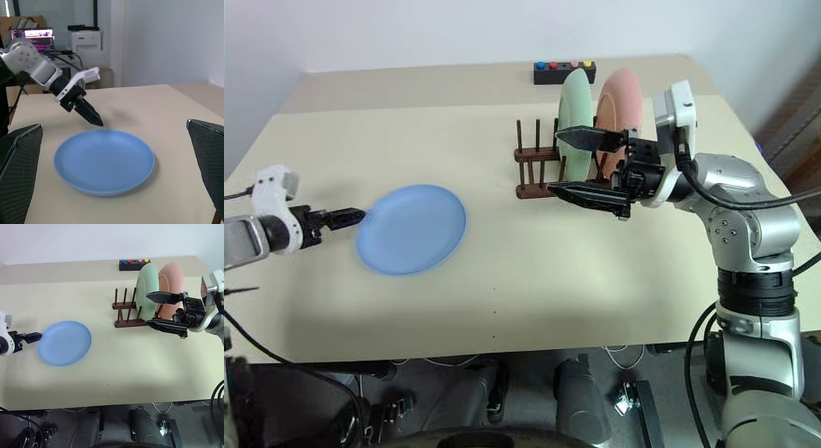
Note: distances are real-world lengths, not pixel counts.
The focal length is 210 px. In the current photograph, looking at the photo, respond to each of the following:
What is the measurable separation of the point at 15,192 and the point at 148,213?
276 mm

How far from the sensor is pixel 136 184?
0.326m

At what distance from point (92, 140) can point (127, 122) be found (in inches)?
5.44

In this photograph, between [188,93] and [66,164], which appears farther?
[188,93]

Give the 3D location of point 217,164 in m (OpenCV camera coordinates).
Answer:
(0.040, 0.020, 0.081)

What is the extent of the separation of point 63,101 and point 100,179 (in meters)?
0.189

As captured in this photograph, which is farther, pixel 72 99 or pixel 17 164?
pixel 72 99

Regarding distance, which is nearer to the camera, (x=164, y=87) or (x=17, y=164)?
(x=17, y=164)

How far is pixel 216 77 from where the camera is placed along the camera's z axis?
2.821 feet

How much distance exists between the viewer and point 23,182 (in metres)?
0.073

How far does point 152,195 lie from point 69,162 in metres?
0.162

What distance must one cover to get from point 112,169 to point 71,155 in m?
0.089

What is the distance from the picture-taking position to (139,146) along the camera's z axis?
1.407 feet

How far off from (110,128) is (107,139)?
7.5 cm

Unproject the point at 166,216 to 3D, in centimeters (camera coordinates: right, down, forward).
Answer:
(7.7, 14.8, 29.7)

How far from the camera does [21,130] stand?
0.256ft

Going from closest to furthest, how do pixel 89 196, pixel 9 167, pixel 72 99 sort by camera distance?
pixel 9 167
pixel 89 196
pixel 72 99

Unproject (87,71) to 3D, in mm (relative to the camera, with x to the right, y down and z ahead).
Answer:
(-52, -89, 451)

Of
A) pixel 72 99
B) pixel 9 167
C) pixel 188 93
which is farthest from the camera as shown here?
pixel 188 93

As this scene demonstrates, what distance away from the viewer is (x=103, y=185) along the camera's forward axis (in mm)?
338

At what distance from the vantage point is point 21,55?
0.399 meters

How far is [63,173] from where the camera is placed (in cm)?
35.6

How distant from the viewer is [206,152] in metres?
0.088
